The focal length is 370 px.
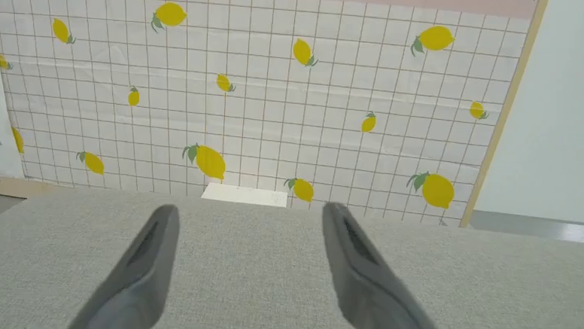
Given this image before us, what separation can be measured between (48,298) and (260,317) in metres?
0.173

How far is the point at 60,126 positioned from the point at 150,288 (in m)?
1.044

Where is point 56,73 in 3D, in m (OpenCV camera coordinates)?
(-0.593, -0.235, 0.866)

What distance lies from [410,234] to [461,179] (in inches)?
23.18

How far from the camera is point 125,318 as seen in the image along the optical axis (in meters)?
0.066

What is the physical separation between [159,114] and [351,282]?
90.8 cm

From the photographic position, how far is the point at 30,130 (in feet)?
3.036

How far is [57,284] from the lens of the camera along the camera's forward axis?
0.919 ft

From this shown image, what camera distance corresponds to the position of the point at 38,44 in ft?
2.757

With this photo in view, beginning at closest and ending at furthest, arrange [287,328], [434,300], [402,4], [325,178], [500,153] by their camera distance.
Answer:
[287,328], [434,300], [402,4], [325,178], [500,153]

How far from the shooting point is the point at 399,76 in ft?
2.867

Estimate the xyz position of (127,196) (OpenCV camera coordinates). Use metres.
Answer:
(-0.213, 0.040, 0.451)

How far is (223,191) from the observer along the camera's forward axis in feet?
3.103

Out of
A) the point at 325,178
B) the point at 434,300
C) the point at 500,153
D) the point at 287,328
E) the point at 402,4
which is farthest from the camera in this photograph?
the point at 500,153

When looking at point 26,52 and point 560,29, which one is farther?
point 560,29

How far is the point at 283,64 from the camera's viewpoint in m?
0.865

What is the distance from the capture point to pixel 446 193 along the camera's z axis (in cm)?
97.5

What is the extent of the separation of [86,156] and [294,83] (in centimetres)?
60.2

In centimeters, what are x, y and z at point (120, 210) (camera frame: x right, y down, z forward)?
(-20.4, 5.3, 41.0)

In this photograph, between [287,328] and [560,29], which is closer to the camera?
[287,328]

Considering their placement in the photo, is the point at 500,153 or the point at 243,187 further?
the point at 500,153

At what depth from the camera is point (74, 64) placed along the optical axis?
0.860 meters

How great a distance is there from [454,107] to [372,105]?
7.14 inches
